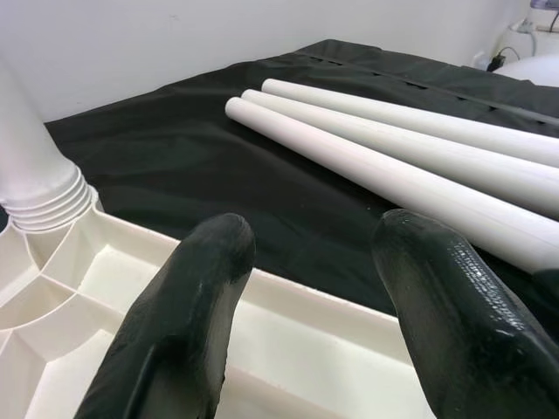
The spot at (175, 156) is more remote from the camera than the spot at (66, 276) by 15.2 cm.
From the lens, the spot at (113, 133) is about 39.9 cm away.
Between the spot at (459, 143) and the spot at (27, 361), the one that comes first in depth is the spot at (27, 361).
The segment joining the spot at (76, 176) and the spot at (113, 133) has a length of 18.9 cm.
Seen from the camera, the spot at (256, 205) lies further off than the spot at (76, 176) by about 7.8 cm.
